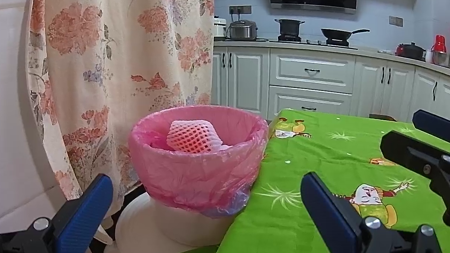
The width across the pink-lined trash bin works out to 19.1 centimeters.
